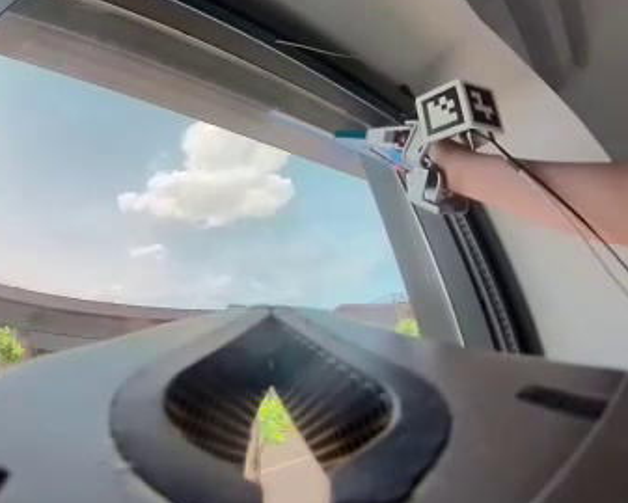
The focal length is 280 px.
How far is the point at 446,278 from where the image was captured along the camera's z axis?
54.2 cm

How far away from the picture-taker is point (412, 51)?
0.553m

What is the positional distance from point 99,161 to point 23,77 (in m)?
0.179

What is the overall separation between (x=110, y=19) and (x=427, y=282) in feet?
2.457

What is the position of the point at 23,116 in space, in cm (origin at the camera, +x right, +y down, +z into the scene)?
(-38.3, -15.3, 22.1)

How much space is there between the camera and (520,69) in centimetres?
45.4

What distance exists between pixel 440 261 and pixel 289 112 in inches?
16.79

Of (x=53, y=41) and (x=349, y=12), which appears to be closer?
(x=53, y=41)

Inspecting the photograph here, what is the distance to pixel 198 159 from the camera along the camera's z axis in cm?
39.8

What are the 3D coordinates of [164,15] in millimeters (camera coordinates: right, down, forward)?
(-226, -355, 291)

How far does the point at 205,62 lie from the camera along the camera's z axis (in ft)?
1.285

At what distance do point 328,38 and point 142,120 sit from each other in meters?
0.424

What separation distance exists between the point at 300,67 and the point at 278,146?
6.12 inches

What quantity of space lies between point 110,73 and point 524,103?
0.769m

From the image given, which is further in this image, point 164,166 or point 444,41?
point 444,41

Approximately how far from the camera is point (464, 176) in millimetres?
331

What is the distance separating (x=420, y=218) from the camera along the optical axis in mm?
588

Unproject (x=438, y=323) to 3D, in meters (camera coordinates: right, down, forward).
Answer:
(0.243, 0.146, 0.556)

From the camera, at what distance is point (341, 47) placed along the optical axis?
51.1cm

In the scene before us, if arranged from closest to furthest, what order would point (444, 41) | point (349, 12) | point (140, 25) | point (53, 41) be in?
point (53, 41), point (140, 25), point (349, 12), point (444, 41)

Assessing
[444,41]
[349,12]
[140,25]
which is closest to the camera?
[140,25]

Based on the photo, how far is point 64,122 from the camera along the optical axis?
262 mm

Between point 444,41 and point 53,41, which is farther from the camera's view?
point 444,41
